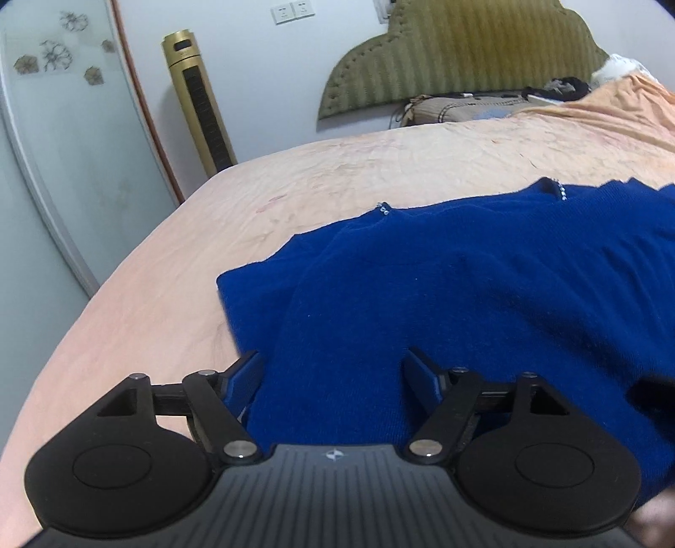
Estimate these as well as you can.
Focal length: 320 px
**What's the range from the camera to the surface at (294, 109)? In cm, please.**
122.8 cm

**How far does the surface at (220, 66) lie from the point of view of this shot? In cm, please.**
106.9 cm

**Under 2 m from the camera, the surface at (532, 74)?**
Yep

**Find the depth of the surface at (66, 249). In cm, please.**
59.0 cm

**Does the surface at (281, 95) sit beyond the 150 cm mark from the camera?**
Nope

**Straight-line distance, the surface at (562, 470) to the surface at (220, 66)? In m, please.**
1.500 m

